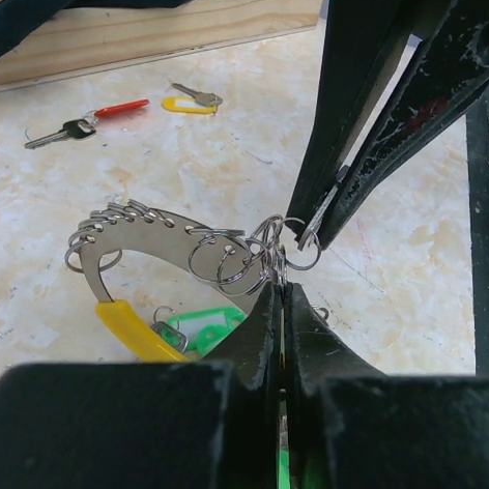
To close the horizontal gap between the yellow tag at (174, 104) and the gripper by moving only the gripper, should it be shifted right or left?
left
Relative to the gripper in the camera image, which side does the key at (75, 130) leave unoccupied, left or right?
right
